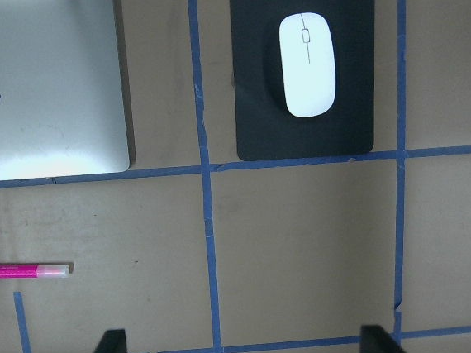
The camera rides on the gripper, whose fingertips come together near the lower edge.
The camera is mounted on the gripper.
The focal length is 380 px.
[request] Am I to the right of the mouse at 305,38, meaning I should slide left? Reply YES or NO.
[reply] NO.
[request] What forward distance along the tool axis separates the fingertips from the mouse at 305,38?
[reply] 285 millimetres forward.
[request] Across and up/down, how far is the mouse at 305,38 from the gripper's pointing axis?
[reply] 89 millimetres right; 202 millimetres up.
